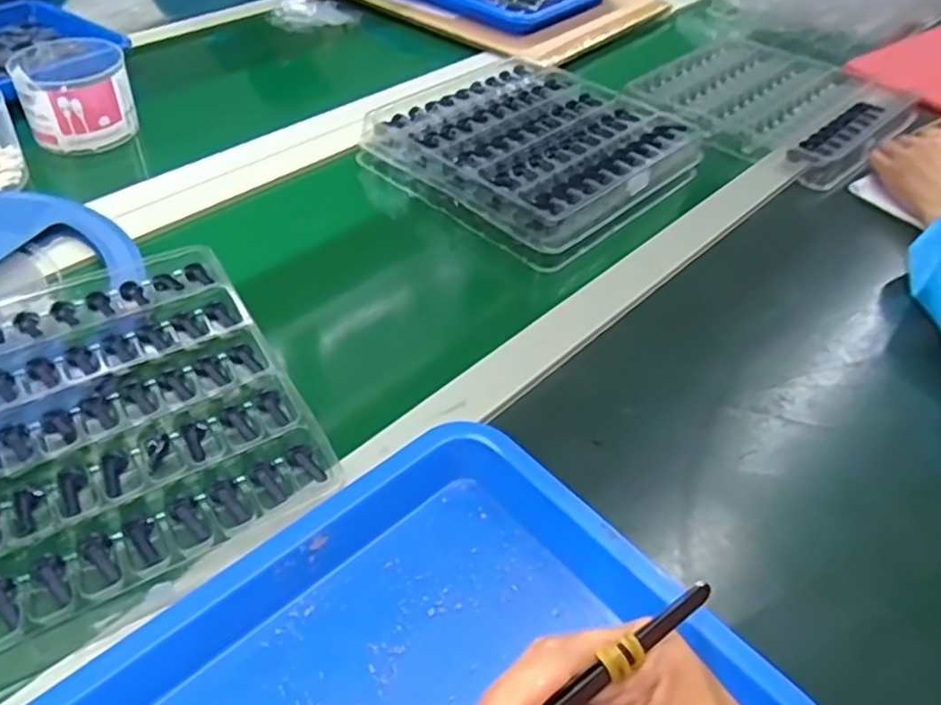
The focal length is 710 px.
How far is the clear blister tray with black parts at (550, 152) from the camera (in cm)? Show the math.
Endpoints: (359, 161), (700, 136)
Actual size ≈ 35.4 cm
Apparent size = √((700 − 359)² + (161 − 136)²) = 342 px
Distance from the camera = focal length × actual size ÷ apparent size = 710 × 35.4 ÷ 342 = 73.5 cm
